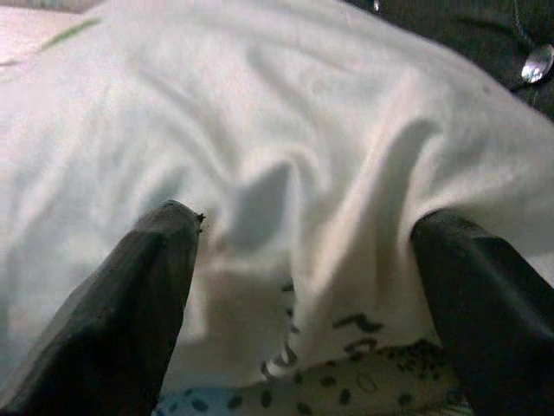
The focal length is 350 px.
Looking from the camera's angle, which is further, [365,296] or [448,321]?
[365,296]

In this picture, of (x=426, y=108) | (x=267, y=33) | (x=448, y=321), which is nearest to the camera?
(x=448, y=321)

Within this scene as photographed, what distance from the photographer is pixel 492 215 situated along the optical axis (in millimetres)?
103

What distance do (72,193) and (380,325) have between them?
0.112 meters

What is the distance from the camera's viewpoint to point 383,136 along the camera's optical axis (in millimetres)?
102

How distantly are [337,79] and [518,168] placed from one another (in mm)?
64

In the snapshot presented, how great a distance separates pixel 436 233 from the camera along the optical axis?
0.285ft

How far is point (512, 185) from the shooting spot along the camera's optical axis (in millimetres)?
104

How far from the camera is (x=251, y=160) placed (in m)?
0.109

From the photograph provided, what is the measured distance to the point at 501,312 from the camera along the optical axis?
0.212 feet

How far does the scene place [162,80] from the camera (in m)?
0.133

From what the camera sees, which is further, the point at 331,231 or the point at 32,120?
the point at 32,120

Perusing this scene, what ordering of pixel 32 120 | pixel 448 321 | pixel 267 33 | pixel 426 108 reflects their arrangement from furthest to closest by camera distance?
pixel 267 33 → pixel 32 120 → pixel 426 108 → pixel 448 321

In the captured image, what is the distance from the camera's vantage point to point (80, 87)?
0.456 ft

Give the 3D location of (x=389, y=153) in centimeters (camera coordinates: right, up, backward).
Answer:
(3.0, 1.4, -9.7)

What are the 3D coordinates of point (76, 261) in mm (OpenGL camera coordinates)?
(-68, -19, -120)

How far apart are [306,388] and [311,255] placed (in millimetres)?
105

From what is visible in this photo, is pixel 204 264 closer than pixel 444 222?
No

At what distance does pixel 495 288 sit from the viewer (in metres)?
0.066

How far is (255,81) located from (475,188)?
3.12 inches

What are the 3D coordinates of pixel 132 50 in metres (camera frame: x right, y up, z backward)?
(-0.062, 0.065, -0.150)

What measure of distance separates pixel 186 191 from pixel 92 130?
45 millimetres

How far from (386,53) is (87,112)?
0.370ft
